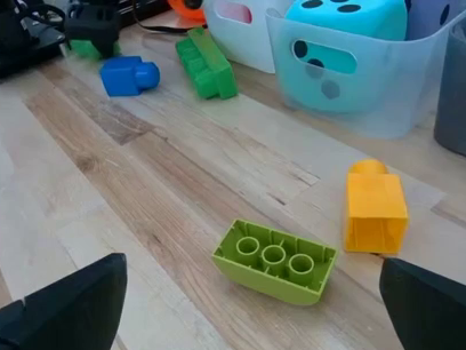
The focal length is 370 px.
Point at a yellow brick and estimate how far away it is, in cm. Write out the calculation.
Location: (375, 206)
Opposite edges: (344, 205), (406, 209)
Apparent size = √((406 - 344)² + (209 - 205)²) = 62 px
Real size ≈ 3.3 cm
Depth = focal length × real size / apparent size = 370 × 3.3 / 62 = 19.7 cm
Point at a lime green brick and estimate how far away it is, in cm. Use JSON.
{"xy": [274, 262], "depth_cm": 20.2}
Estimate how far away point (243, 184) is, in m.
0.285
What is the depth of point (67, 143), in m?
0.365
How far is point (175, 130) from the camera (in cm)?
35.2
